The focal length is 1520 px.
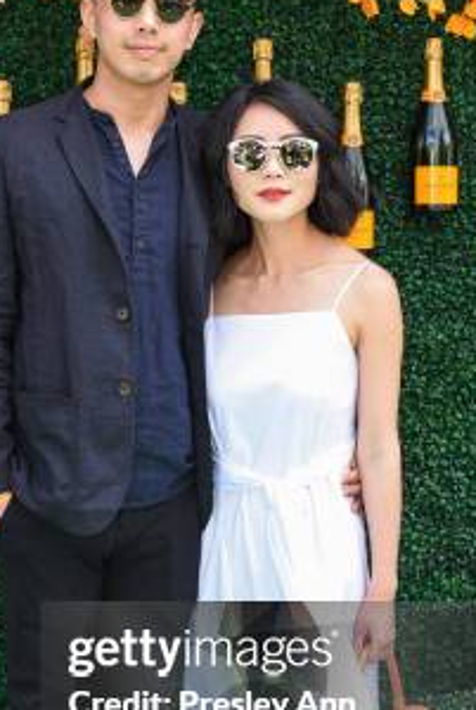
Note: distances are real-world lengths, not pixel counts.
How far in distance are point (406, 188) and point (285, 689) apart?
43.5 inches

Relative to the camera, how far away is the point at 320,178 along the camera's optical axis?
2644 millimetres

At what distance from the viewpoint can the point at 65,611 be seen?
2.68 metres

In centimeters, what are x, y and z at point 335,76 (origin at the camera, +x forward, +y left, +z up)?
(317, -20, 57)

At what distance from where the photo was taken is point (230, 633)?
268 cm

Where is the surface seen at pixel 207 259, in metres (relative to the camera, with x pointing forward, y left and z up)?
(2.64, 0.05, 0.17)

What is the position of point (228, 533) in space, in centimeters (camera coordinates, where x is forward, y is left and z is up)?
(264, 2, -31)

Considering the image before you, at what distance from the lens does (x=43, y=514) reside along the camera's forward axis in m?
2.61

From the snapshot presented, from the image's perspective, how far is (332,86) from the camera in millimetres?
3167

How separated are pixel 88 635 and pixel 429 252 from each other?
1.09 meters

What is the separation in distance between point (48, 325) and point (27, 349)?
6 cm

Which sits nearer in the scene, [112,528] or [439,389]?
[112,528]

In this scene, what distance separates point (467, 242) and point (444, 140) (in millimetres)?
216

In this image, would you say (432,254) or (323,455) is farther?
(432,254)

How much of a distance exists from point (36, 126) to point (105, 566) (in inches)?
30.8

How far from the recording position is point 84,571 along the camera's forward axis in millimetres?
2666

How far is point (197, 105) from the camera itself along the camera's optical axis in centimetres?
312

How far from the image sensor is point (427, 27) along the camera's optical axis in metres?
3.19

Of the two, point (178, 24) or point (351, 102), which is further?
point (351, 102)

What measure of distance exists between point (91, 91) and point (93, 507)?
74 centimetres

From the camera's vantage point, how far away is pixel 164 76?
2643mm
